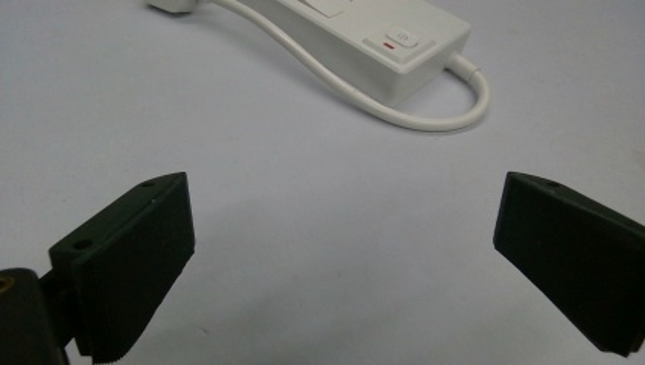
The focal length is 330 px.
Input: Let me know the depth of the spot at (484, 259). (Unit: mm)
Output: 141
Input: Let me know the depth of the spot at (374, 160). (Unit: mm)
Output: 168
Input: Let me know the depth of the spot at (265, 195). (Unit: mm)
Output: 148
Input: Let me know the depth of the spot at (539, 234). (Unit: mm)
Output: 82
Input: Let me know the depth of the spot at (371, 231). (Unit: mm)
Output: 143
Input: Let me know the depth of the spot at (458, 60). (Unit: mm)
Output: 213
